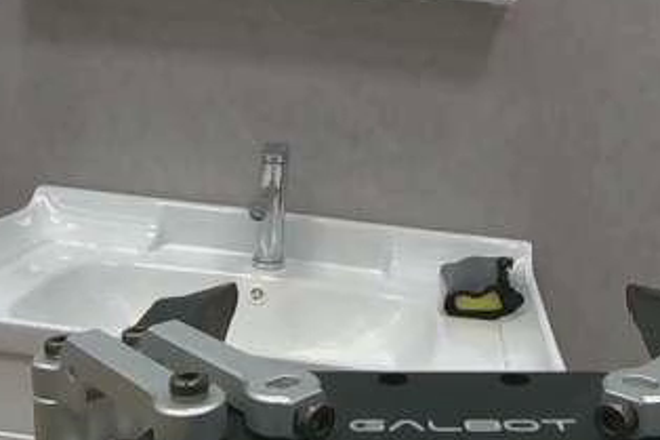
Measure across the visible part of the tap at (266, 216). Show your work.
Real span ≈ 19.3 cm
Opposite edges: (263, 268), (271, 144)
Apparent span = √((271 − 263)² + (268 − 144)²) = 124 px
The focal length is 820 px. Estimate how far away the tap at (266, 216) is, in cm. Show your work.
Depth = focal length × real span ÷ apparent span = 820 × 19.3 ÷ 124 = 127.6 cm
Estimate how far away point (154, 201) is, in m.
1.31
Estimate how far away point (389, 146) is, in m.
1.30
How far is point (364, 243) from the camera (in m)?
1.29
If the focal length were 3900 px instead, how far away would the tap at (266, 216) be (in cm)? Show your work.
Depth = focal length × real span ÷ apparent span = 3900 × 19.3 ÷ 124 = 607.0 cm
